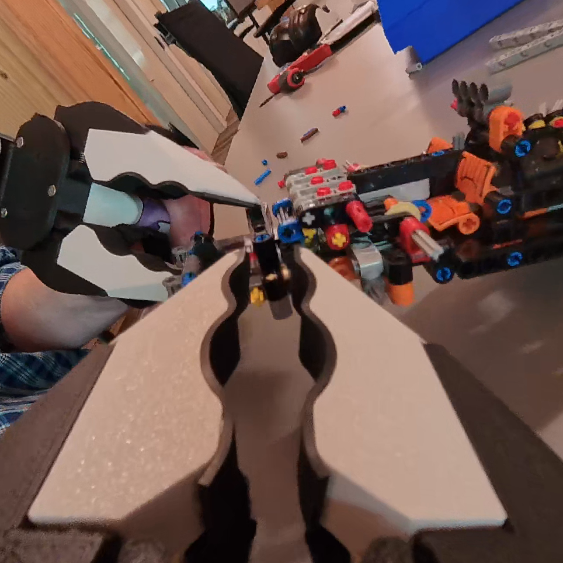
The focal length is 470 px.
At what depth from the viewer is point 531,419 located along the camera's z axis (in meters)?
0.167

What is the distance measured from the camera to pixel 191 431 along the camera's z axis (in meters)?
0.075

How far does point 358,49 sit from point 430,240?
2.168 ft

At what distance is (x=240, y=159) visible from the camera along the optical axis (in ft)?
2.284

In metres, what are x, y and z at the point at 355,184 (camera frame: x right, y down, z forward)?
(0.026, -0.034, 0.171)

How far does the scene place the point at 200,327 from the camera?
9.7 centimetres

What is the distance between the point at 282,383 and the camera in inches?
10.47

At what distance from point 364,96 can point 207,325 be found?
510 millimetres

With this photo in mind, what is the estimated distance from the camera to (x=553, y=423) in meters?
0.161

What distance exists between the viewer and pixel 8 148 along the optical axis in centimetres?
25.9

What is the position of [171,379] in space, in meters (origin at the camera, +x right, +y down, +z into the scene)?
(-0.020, 0.018, 0.084)

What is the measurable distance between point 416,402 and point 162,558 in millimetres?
47

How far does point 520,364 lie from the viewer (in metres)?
0.185

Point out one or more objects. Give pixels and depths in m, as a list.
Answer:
- long lego model (559,198): 0.157 m
